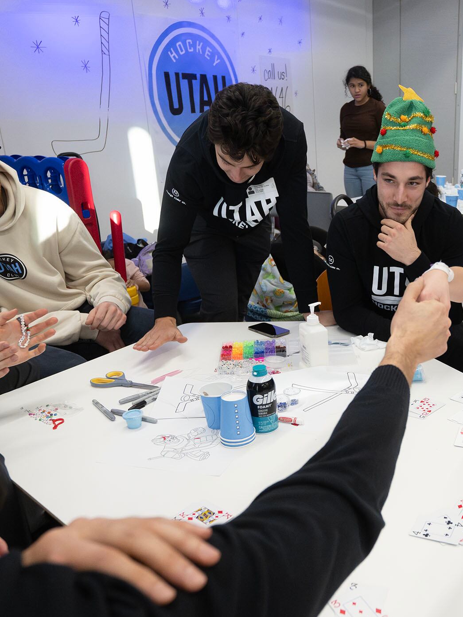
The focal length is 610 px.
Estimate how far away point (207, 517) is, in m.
1.25
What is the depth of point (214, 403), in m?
1.59
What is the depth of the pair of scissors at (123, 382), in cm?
190.7
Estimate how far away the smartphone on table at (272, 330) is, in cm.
228.7
